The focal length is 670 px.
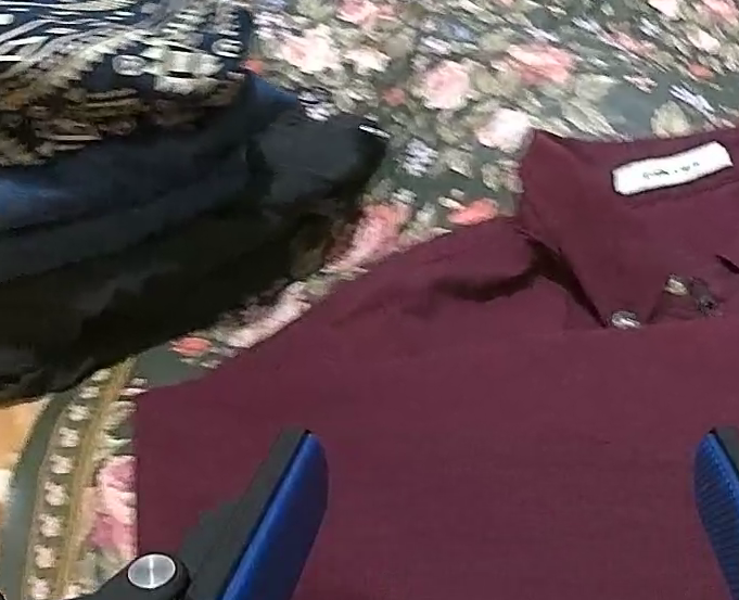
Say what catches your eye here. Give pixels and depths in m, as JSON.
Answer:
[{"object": "shirt", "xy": [619, 418], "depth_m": 0.227}, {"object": "bed", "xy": [466, 27], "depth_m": 0.463}]

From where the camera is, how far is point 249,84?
0.320 meters

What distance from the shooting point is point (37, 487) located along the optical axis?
12.58 inches

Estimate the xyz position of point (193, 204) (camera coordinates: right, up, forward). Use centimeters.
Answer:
(-9.4, 4.9, 34.5)

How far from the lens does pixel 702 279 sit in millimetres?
276

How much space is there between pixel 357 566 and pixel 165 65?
0.724 ft

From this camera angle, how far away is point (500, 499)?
220mm

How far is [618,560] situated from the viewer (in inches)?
7.32

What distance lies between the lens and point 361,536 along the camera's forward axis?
0.231 m

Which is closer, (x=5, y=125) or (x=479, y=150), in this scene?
(x=5, y=125)

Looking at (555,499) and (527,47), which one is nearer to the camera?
(555,499)

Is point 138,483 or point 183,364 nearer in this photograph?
point 138,483

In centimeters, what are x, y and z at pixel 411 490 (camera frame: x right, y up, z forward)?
(1.4, -6.9, 23.6)

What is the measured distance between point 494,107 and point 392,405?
8.31 inches

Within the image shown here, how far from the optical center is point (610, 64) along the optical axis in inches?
14.99

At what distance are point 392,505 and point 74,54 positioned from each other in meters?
0.229

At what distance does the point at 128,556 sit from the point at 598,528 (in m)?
0.209

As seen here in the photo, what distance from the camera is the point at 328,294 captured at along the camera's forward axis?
0.328m
